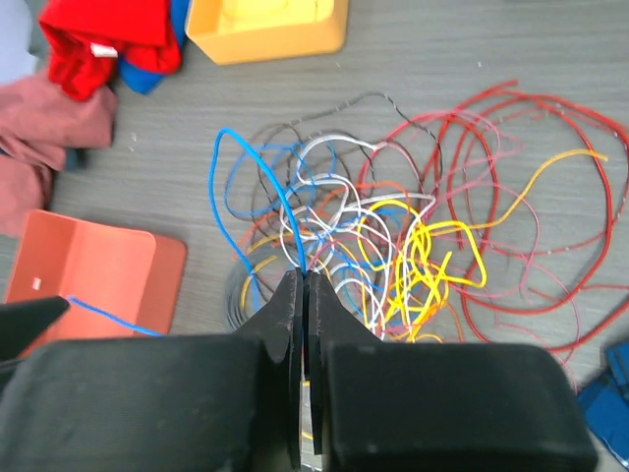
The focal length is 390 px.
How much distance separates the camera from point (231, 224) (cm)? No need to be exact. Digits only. 46
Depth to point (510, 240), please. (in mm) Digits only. 360
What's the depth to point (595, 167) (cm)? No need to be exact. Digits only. 35
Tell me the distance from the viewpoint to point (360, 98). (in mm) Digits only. 432
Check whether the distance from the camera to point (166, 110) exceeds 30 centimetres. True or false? True
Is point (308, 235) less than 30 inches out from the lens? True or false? True
